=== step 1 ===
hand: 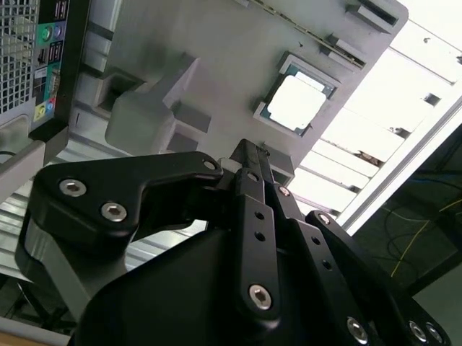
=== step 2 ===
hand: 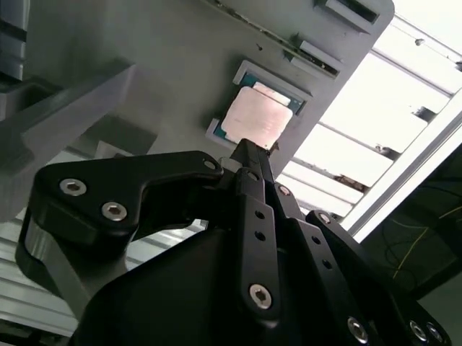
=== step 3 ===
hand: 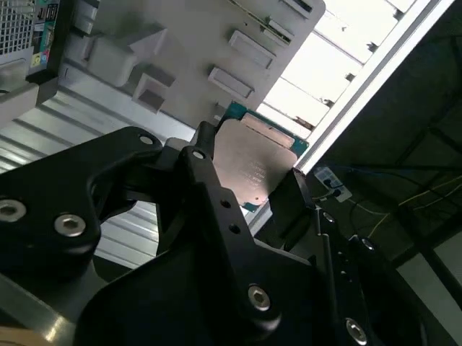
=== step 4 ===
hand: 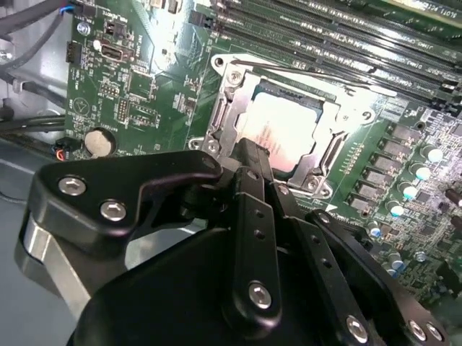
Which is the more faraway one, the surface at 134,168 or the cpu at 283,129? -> the cpu at 283,129
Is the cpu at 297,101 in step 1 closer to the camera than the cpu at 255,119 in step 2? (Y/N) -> N
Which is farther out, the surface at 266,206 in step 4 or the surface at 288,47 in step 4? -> the surface at 288,47 in step 4
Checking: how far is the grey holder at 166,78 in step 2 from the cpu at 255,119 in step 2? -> about 72 mm
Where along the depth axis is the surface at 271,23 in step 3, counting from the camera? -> about 298 mm
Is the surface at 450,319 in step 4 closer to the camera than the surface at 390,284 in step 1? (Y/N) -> N
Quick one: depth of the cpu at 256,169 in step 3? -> about 151 mm
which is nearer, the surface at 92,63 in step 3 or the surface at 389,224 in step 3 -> the surface at 92,63 in step 3
